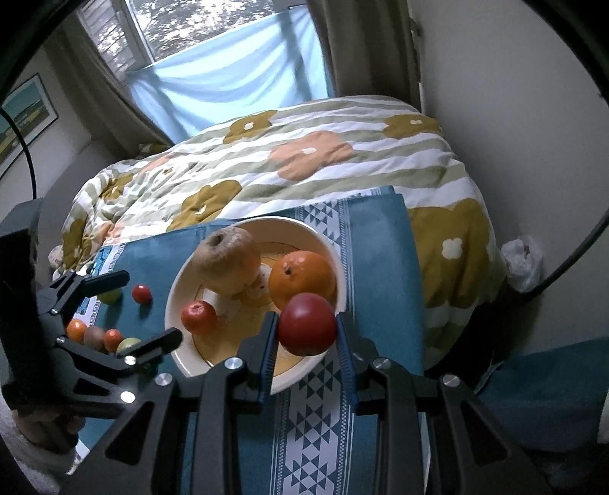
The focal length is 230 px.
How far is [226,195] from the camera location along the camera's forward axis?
2.292ft

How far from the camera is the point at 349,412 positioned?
0.17 meters

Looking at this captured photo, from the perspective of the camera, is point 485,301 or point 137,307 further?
point 485,301

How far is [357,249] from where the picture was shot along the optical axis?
0.25m

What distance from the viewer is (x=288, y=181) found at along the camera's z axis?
675mm

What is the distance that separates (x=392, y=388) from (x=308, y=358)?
0.418 ft

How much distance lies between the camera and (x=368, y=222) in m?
0.27

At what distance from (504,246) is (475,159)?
0.41 m

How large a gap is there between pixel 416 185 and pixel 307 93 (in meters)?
1.11

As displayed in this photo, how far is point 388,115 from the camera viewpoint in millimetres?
783

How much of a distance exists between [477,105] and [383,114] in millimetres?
401

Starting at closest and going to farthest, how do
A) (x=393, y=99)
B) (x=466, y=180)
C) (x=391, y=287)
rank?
(x=391, y=287) < (x=466, y=180) < (x=393, y=99)

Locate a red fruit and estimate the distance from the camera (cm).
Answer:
(307, 323), 10.3 cm

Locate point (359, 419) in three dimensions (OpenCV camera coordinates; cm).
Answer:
(4.6, 13.6, 16.1)

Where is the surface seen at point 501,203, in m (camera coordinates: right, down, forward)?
(0.665, -0.192, 0.563)

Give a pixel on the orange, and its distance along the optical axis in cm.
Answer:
(303, 279), 19.0 cm

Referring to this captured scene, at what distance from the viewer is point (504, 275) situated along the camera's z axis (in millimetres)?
451

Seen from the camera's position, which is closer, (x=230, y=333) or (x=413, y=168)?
(x=230, y=333)

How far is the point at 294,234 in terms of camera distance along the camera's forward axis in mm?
262
